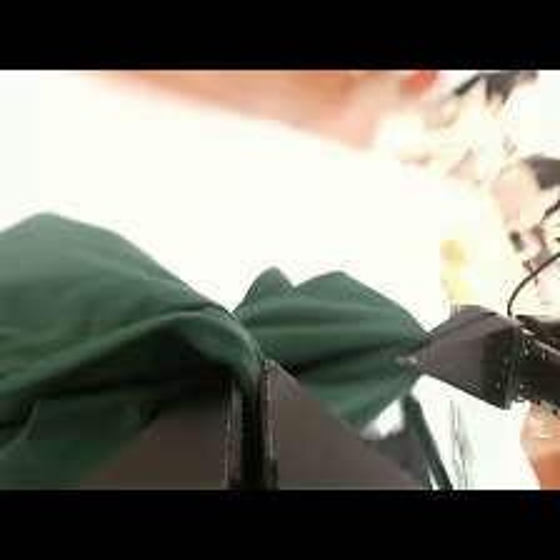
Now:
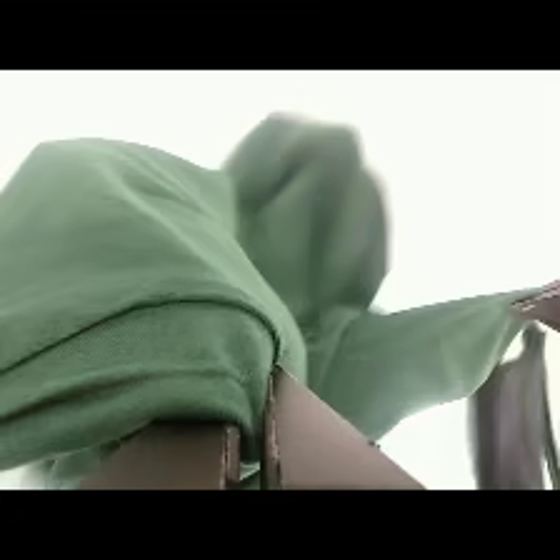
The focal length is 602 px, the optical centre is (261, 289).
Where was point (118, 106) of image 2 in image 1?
out of view
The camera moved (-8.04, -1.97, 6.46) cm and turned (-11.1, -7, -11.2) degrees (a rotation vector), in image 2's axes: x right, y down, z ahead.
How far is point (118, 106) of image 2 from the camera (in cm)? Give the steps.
Same point in image 1: out of view, so can't triangulate
Estimated depth ≈ 41.8 cm
